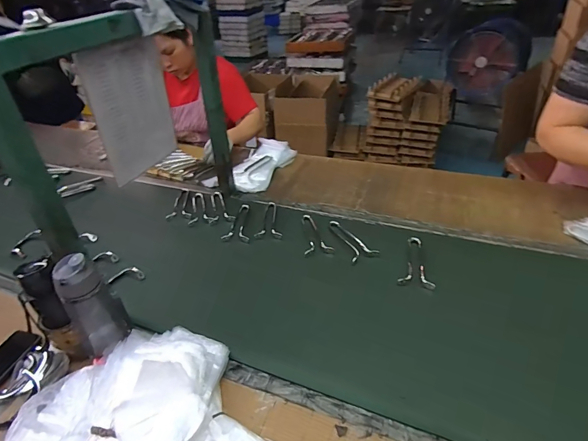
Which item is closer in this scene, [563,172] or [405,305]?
[405,305]

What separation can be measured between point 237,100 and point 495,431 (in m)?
1.303

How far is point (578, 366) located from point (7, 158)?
86.9 cm

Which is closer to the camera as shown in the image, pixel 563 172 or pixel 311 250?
pixel 311 250

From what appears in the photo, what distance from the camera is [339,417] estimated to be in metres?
0.586

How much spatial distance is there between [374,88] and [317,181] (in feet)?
5.252

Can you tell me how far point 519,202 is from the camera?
1.026m

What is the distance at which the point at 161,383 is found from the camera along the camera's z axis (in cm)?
48.5

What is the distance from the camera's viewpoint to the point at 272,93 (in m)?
2.734

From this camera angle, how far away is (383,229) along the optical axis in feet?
3.149

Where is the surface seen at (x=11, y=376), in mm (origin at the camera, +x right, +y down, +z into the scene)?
(-539, 296, 642)

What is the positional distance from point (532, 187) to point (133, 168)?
105.3cm

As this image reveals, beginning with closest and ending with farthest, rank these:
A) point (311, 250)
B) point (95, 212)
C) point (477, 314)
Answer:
point (477, 314), point (311, 250), point (95, 212)

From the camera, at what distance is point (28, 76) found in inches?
81.42

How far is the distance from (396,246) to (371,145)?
1911 millimetres

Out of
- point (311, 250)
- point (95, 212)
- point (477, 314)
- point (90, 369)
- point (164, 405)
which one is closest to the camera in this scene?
point (164, 405)

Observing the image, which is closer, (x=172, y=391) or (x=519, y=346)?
(x=172, y=391)

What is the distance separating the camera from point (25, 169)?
51.3 centimetres

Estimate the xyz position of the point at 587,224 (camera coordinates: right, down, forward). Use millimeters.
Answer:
(696, 10, 939)

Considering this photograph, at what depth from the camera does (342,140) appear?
112.92 inches

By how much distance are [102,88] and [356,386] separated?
0.679 m

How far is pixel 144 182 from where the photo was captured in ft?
3.845

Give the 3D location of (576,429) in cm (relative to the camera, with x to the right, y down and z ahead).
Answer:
(39.9, 29.8, 55.7)
